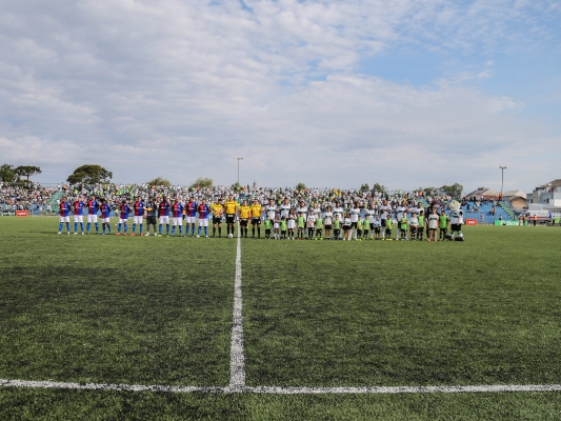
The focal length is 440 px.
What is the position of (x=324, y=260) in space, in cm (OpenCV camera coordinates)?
(119, 136, 1193)

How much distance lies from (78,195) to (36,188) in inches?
372

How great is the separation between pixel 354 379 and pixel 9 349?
3.30m

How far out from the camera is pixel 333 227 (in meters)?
21.5

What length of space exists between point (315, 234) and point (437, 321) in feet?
56.6

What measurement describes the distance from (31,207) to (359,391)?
61.3 m

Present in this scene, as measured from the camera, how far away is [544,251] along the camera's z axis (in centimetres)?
1554

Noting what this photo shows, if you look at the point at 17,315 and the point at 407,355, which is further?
the point at 17,315

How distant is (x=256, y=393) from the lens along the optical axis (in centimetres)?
341

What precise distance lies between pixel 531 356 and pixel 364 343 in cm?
159

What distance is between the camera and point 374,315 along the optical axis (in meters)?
5.92

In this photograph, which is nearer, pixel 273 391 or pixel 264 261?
pixel 273 391

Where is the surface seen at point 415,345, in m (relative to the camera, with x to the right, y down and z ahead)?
(1.41, 1.42, 4.64)

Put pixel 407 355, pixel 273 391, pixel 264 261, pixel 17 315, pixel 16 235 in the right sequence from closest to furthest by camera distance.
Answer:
pixel 273 391 < pixel 407 355 < pixel 17 315 < pixel 264 261 < pixel 16 235

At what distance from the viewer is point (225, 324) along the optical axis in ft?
17.5

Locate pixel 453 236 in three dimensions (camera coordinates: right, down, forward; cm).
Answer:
(810, 122, 2082)

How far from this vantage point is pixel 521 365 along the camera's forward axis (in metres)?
4.11

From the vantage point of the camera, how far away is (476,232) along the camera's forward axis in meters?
30.0

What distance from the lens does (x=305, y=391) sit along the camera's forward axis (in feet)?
11.4

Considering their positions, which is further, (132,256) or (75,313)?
(132,256)

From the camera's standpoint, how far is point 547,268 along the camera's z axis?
35.2ft

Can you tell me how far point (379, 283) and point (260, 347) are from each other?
444 cm

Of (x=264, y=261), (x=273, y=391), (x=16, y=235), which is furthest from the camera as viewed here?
(x=16, y=235)
